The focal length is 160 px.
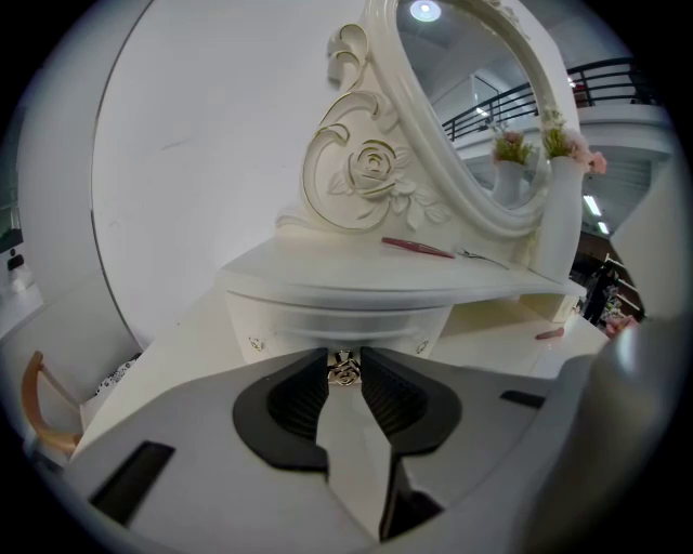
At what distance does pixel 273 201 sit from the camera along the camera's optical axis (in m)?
0.187

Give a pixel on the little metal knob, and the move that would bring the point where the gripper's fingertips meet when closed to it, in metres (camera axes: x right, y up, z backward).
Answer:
(343, 373), offset (-0.010, -0.017, 0.006)

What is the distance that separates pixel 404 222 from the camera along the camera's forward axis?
211mm

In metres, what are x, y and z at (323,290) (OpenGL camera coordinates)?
(-0.015, -0.010, -0.103)

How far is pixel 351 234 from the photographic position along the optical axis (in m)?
0.205

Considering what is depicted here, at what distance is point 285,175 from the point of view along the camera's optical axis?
0.575 ft

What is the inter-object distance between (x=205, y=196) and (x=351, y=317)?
0.852ft

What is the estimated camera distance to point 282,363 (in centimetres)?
8.0

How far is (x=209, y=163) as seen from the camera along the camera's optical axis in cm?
16.0

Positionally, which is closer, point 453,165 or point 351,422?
point 351,422

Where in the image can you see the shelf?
(358, 280)

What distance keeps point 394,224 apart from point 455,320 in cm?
17.4

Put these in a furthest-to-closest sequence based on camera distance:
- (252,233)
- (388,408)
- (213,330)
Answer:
(252,233), (213,330), (388,408)

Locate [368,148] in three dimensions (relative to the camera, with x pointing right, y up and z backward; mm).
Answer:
(26, 147, -162)

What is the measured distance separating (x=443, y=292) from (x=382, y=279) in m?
0.047

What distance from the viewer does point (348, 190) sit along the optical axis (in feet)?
0.601

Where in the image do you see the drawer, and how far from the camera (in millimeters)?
(324,324), 101 millimeters

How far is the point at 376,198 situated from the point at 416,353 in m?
0.177

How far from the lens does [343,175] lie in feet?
0.570

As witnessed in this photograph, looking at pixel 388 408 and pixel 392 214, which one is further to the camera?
pixel 392 214
